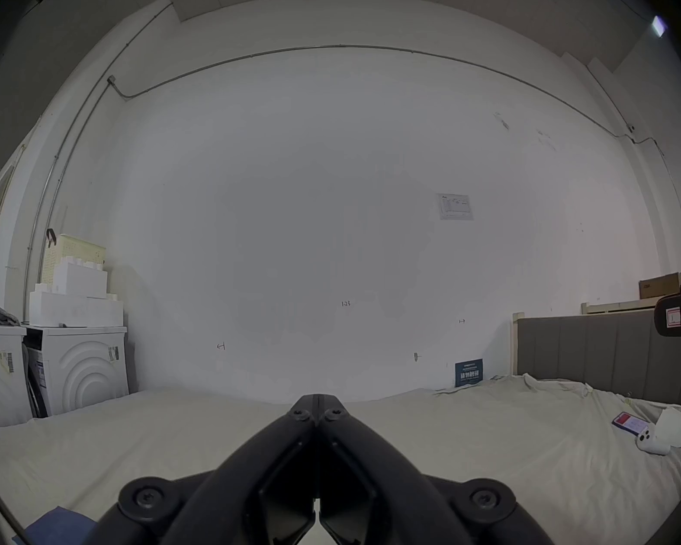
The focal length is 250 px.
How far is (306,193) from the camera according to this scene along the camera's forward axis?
4.158 ft

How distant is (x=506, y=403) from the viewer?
69.7 cm

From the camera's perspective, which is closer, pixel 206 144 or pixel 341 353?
pixel 341 353

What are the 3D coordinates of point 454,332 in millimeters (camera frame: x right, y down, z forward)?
(590, 297, 1156)

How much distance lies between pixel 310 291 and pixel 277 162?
0.773 meters

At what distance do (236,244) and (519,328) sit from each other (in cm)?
155.6

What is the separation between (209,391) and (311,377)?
1.806ft

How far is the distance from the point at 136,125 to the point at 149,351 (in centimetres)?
195.0

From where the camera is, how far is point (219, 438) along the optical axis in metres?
0.573

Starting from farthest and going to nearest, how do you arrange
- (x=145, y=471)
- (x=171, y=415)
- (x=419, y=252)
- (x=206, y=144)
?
(x=206, y=144) → (x=419, y=252) → (x=171, y=415) → (x=145, y=471)

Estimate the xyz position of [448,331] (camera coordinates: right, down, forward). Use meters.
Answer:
(0.554, 0.289, 1.156)

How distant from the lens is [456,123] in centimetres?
142.7

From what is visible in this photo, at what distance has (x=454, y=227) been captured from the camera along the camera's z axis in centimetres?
126.5

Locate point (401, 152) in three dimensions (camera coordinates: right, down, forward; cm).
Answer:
(37.3, -71.9, 134.3)

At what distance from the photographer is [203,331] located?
1110 mm

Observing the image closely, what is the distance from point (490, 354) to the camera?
3.731ft

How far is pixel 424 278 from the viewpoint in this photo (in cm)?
120.4

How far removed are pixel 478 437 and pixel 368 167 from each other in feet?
4.390

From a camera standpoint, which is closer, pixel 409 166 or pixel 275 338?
pixel 275 338

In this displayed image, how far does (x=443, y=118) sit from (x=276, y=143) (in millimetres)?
1153

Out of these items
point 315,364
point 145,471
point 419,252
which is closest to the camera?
point 145,471

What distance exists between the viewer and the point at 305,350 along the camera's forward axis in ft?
3.647
